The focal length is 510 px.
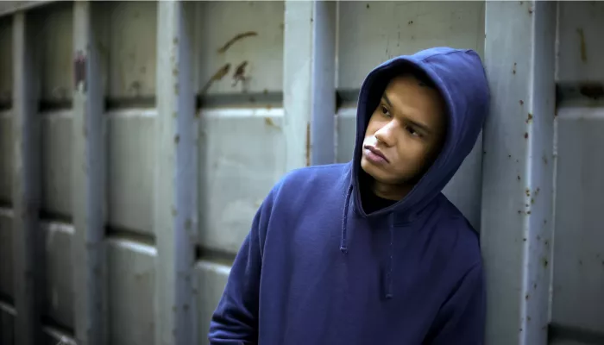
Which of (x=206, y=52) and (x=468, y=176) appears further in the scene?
(x=206, y=52)

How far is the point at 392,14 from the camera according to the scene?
142cm

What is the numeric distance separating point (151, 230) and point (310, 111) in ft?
3.32

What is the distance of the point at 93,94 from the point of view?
2.27 metres

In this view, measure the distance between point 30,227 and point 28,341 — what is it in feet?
1.99

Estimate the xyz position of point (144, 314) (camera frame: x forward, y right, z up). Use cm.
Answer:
(216, -67, -60)

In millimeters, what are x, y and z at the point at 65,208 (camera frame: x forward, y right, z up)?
(2545, -1186, -179)

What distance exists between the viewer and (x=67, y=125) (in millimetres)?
2506

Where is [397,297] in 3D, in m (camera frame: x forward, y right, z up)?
(1.14, 0.21, -0.28)

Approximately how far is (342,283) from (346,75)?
0.64m

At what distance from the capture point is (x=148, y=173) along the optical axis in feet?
7.07

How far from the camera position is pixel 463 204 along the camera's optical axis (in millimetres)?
1312

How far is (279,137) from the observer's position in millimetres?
1694

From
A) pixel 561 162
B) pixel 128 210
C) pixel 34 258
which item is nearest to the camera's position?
pixel 561 162

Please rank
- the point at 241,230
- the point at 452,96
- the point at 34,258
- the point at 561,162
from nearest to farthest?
1. the point at 452,96
2. the point at 561,162
3. the point at 241,230
4. the point at 34,258

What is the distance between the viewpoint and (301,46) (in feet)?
4.99

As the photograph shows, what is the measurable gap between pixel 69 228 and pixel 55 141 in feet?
1.49

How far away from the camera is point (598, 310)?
116 centimetres

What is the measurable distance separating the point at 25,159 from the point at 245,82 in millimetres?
1543

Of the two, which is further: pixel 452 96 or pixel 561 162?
pixel 561 162

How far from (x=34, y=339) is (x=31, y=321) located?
3.8 inches

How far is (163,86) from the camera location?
6.33 ft

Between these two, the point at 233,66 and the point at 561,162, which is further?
the point at 233,66
